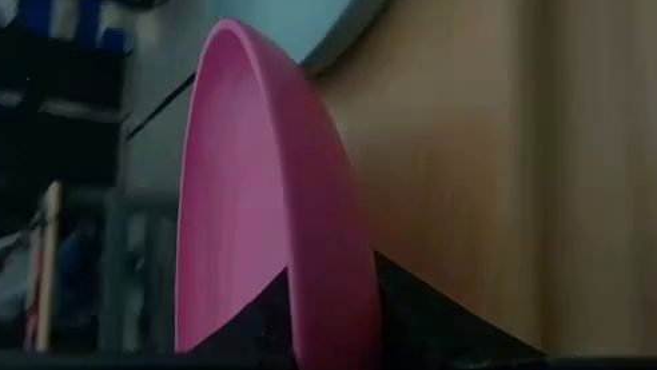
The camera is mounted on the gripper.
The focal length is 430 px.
> What's the distance from my viewpoint to pixel (167, 51)?
[1] 3.3 m [2] 0.9 m [3] 6.5 m [4] 1.7 m
1
> Verify: pixel (62, 172) has smaller depth from the camera than pixel (391, 54).
[1] Yes [2] No
2
> Give the depth of pixel (144, 88) relative to the camera.
[1] 3.7 m [2] 6.1 m
1
> depth from camera for pixel (96, 114)
[1] 3.6 m [2] 6.3 m [3] 11.3 m [4] 20.0 m
1
> distance camera pixel (147, 43)
[1] 7.8 m [2] 34.0 m [3] 16.3 m [4] 3.8 m
4
> Any idea how far pixel (96, 114) is from pixel (147, 43)?
[1] 0.8 m [2] 1.3 m [3] 2.2 m
1
> Judging from the image, how far is pixel (167, 51) from pixel (391, 54)?
[1] 3.6 m [2] 9.2 m [3] 5.7 m [4] 2.2 m
1
> What is the distance between pixel (427, 140) and pixel (62, 172), measured point to point?
[1] 3.8 m [2] 2.6 m
1
